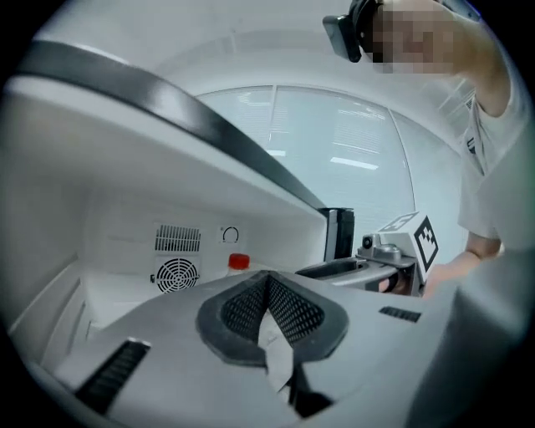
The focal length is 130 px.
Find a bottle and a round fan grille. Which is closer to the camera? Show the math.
Bottle: pixel (238, 262), depth ≈ 16.3 cm
Round fan grille: pixel (177, 274), depth ≈ 19.8 cm
Comparison: 16.3 < 19.8
Answer: bottle
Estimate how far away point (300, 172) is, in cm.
68.1
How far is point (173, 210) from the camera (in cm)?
20.4
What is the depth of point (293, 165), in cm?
69.0
